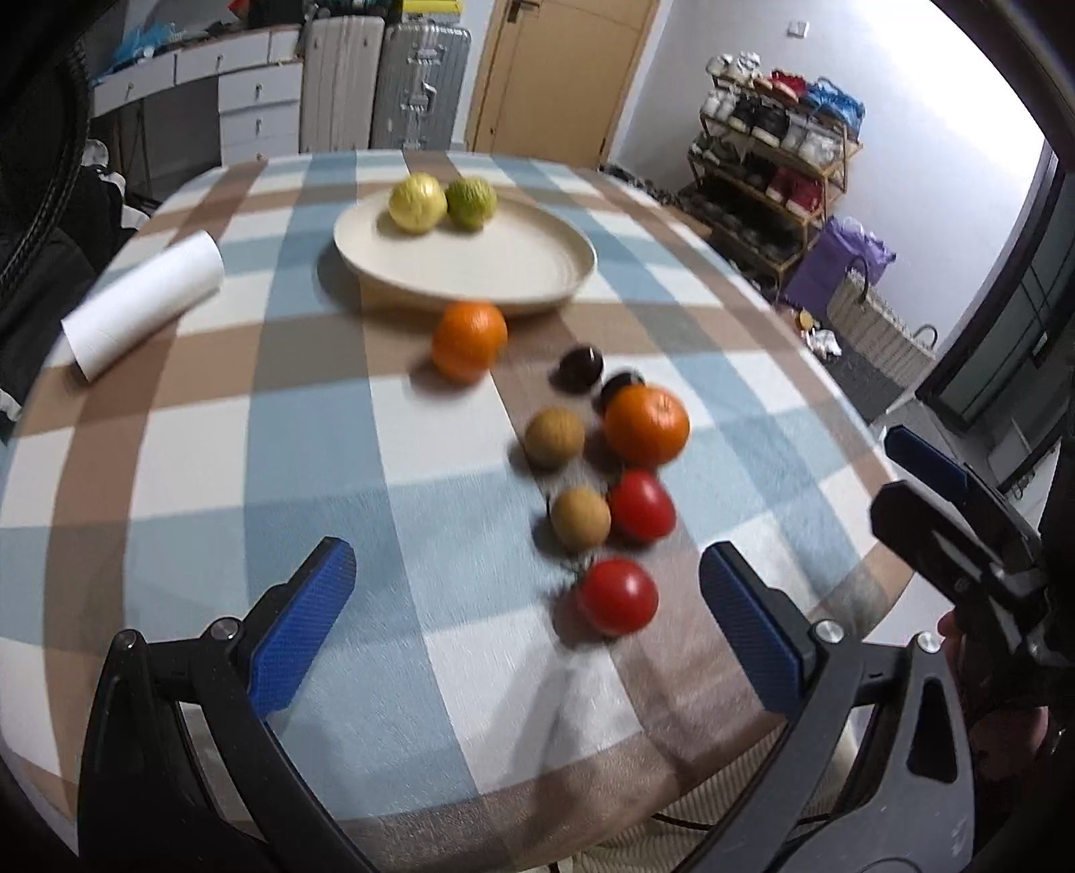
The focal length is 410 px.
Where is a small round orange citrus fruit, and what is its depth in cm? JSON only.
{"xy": [647, 426], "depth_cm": 18.3}
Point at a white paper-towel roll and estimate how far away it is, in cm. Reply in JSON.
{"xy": [185, 274], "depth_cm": 18.4}
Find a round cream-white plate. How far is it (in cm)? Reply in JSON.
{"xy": [528, 262], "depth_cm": 31.3}
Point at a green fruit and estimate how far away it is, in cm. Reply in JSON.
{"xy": [471, 198], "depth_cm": 30.1}
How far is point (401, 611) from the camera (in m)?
0.137
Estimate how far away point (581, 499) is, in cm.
16.1
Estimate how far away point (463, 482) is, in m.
0.179
